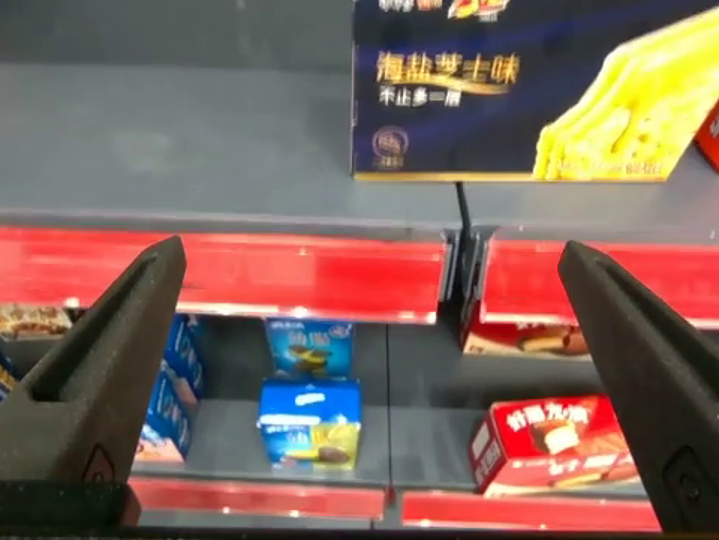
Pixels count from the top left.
1. From the camera, how far is pixel (32,182)?
0.248 m
2. From the camera, how far is pixel (20,422)?
0.070 m
3. From the camera, how far is pixel (501,419)?
0.512 m
4. From the camera, how far is pixel (641,351)?
0.094 m
